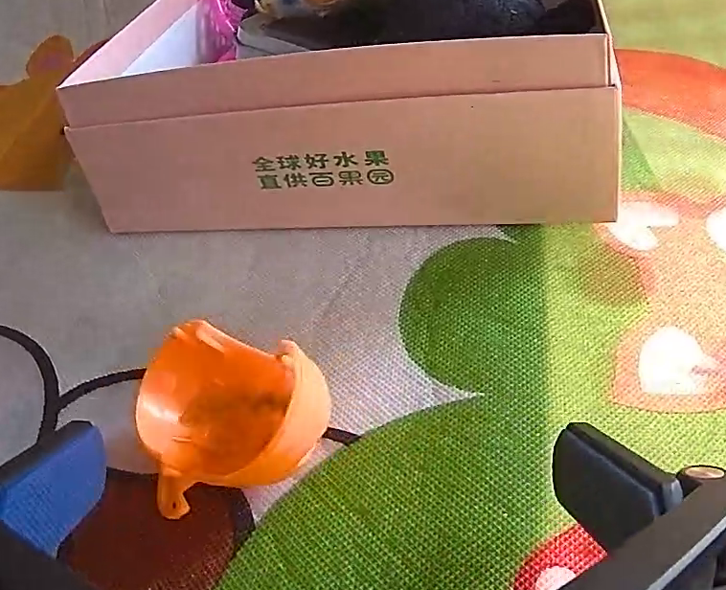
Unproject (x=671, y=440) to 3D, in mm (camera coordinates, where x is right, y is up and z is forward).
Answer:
(81, -38, 172)

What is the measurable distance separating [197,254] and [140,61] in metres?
0.097

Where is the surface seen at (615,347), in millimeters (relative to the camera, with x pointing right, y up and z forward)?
(73, -16, 198)

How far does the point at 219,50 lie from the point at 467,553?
0.918 ft

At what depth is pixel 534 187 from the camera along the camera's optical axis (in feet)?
0.745

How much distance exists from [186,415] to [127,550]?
0.049m

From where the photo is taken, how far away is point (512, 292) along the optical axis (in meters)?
0.220

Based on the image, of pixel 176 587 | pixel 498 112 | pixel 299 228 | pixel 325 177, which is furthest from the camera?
pixel 299 228

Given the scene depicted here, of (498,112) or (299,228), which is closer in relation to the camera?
(498,112)

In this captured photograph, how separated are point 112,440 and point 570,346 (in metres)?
0.138

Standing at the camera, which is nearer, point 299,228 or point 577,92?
point 577,92

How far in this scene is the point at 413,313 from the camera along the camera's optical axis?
0.725 feet

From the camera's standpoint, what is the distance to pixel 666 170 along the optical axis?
0.257 meters

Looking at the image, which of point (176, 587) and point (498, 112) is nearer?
point (176, 587)

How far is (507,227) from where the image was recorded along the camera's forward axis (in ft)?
0.793

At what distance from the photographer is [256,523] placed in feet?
0.571

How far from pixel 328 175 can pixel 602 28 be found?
4.12 inches

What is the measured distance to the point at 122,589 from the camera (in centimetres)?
16.4

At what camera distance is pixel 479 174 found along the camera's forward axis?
0.228 metres

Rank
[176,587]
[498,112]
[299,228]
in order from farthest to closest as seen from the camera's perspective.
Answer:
[299,228]
[498,112]
[176,587]

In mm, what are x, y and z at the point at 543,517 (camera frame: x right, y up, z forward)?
(43, -54, 162)

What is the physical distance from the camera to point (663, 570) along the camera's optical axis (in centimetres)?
6.8

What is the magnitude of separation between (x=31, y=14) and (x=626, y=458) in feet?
1.937
